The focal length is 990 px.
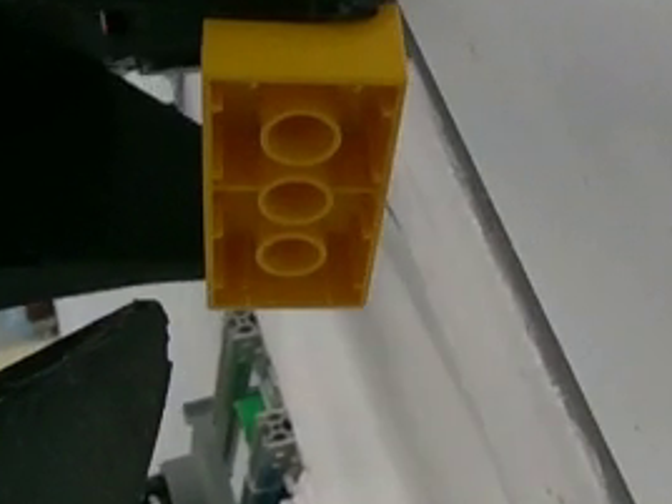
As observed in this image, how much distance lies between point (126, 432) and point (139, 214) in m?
0.084

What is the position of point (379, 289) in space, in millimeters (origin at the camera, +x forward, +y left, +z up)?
(661, -30, -25)

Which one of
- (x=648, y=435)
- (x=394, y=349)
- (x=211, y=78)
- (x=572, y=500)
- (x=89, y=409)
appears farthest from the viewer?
(x=394, y=349)

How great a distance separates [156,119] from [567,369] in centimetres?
26.7

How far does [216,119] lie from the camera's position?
6.19 inches

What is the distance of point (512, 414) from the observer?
48.4cm

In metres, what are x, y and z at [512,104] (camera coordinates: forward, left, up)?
(0.435, -0.079, 0.067)

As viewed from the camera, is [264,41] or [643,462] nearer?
[264,41]

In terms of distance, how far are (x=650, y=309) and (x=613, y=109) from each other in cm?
7.8

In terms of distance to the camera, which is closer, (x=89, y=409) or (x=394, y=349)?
(x=89, y=409)

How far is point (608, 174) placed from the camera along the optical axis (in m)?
0.373

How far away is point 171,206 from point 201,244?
0.49 inches

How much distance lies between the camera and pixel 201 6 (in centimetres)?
15.6

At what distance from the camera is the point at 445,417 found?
1.946 ft

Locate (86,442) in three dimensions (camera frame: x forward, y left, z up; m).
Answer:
(0.124, 0.029, -0.023)

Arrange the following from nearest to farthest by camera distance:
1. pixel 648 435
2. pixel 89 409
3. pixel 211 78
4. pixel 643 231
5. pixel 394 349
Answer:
pixel 89 409 < pixel 211 78 < pixel 643 231 < pixel 648 435 < pixel 394 349

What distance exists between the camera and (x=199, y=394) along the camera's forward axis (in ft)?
7.773

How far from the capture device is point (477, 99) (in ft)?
1.533

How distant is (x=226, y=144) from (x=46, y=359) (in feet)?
0.170

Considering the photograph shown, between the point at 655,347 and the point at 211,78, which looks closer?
the point at 211,78

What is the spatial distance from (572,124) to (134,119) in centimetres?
21.4

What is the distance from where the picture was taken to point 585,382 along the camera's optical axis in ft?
1.382

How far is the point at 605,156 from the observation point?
37.3cm
